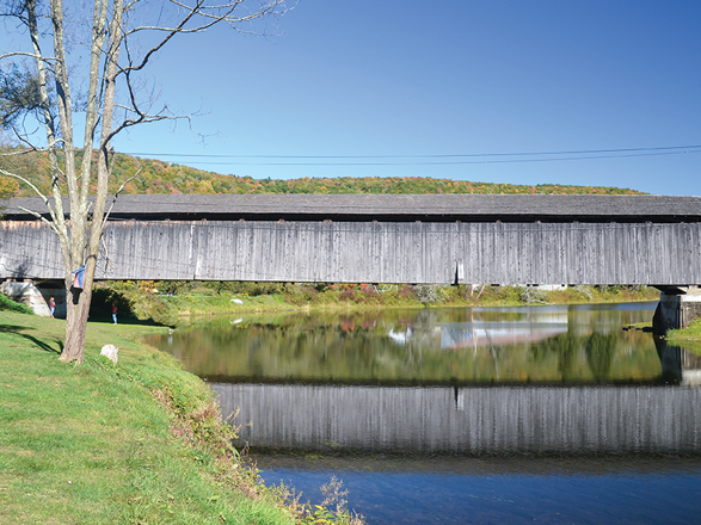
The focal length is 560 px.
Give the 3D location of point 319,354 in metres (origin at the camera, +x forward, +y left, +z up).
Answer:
(21.57, 1.19, -3.56)

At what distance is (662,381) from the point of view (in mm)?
16122

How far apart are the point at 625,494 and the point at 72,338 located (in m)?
9.22

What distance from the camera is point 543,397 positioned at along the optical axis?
14.6 m

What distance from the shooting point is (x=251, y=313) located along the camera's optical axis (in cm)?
4210

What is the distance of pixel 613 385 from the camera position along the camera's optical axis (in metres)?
15.7

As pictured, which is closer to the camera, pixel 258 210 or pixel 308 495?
pixel 308 495

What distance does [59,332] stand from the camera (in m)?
15.5

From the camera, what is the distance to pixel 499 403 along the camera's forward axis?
14.0 m

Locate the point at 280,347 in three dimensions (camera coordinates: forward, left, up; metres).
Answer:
(23.13, 2.90, -3.52)

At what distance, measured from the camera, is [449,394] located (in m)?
15.0

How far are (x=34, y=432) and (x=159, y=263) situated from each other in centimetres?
1859

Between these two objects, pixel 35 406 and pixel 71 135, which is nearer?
pixel 35 406

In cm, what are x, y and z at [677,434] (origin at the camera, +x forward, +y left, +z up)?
(1153, -676, -356)

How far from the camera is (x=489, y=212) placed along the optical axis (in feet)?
74.3

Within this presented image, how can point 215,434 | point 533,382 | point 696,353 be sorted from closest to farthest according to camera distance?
point 215,434 < point 533,382 < point 696,353

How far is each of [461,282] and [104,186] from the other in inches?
644

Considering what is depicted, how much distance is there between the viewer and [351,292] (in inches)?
1996

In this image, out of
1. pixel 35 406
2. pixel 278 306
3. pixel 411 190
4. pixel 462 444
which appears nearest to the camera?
pixel 35 406

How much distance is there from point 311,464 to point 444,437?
3.23 meters

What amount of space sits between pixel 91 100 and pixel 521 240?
18.2 m

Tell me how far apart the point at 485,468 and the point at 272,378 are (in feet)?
27.1

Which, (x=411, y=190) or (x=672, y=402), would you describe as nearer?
(x=672, y=402)
